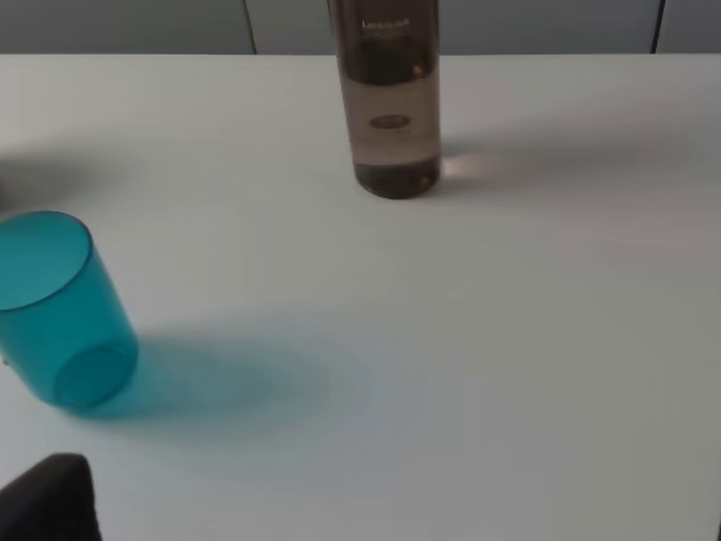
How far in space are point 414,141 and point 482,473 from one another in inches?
8.87

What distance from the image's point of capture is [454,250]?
0.517m

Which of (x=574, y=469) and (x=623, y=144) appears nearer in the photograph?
(x=574, y=469)

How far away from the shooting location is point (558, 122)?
601mm

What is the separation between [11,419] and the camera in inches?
17.91

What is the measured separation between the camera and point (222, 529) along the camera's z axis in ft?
1.325

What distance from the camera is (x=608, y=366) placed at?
1.475 ft

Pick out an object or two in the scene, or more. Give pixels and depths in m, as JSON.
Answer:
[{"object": "smoky translucent bottle", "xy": [381, 77], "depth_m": 0.493}, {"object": "teal translucent cup", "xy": [45, 307], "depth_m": 0.386}]

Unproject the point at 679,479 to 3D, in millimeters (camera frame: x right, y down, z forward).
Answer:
(159, 104, 403)

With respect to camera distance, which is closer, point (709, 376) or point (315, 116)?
point (709, 376)

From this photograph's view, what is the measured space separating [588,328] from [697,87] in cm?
26.1

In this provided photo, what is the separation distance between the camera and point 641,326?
46.6 centimetres

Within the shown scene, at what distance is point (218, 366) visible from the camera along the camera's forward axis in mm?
468

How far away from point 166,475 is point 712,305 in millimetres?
322

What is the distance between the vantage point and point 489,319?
47.7 centimetres

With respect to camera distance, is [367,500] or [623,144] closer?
[367,500]

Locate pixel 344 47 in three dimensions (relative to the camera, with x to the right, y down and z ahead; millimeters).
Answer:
(-9, -134, 487)

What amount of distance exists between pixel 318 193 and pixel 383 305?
0.111m
